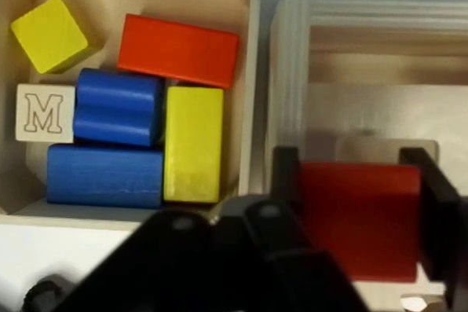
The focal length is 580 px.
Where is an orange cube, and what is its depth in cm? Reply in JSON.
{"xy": [360, 229], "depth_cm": 14.9}
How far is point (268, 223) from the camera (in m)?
0.121
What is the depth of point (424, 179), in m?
0.150
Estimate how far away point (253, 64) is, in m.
0.271
